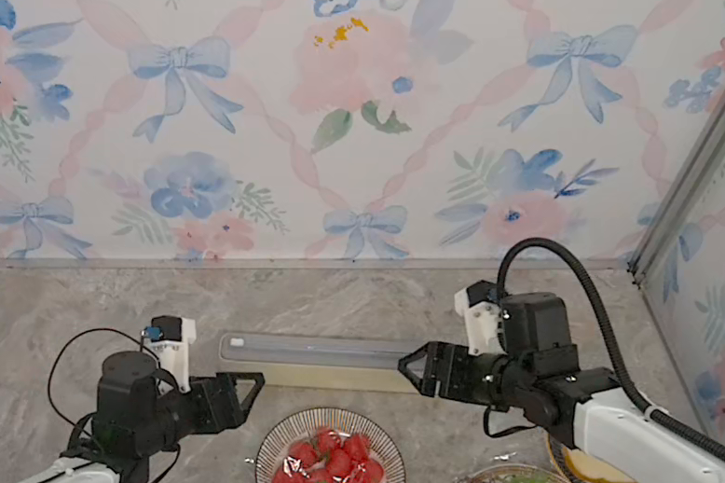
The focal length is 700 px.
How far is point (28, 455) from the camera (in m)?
1.00
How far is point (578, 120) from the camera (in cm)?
105.8
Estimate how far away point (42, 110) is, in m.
1.04
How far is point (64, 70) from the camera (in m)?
0.99
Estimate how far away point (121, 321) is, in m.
1.15
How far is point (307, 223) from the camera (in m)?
1.21
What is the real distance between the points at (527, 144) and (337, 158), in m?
0.30
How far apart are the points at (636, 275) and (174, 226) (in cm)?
82.6
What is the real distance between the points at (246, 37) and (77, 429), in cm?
58.4
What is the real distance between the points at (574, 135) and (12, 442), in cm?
96.7
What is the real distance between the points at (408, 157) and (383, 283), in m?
0.22
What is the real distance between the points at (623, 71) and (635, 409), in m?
0.61
